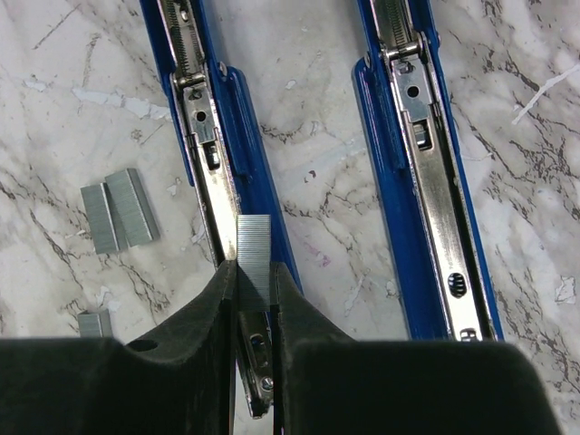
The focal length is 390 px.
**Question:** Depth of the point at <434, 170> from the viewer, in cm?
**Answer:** It's roughly 14.2 centimeters from the lens.

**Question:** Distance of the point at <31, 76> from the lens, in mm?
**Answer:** Close to 185 millimeters.

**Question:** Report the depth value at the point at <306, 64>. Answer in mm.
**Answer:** Approximately 169 millimeters.

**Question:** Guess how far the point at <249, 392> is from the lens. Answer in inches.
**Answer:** 6.0 inches or so.

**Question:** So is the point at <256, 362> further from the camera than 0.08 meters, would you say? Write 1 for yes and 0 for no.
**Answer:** 1

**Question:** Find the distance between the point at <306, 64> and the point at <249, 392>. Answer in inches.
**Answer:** That's roughly 5.4 inches.

